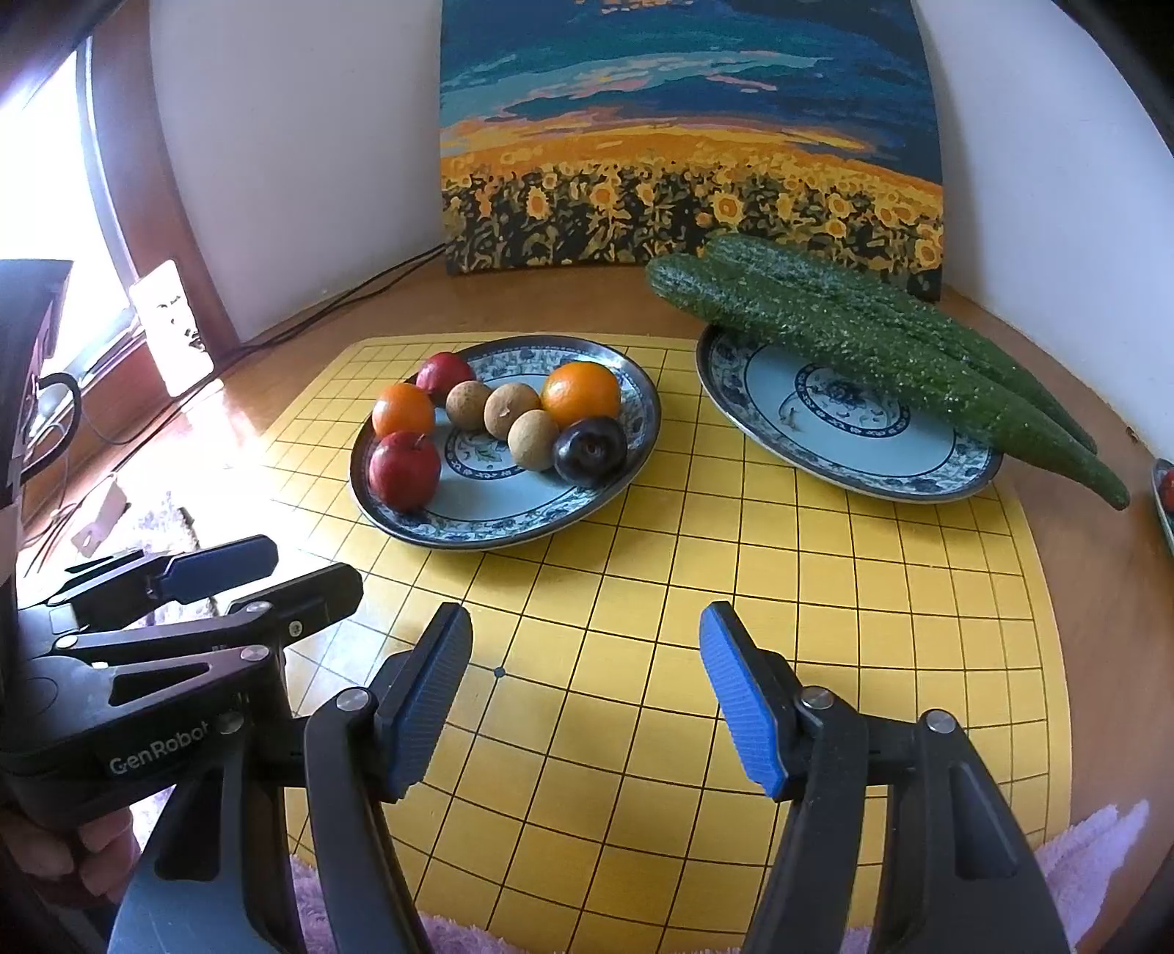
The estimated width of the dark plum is 27 mm.
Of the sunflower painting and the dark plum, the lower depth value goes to the dark plum.
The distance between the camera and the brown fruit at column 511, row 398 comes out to 192 mm.
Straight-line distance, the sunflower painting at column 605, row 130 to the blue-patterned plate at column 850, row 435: 340 mm.
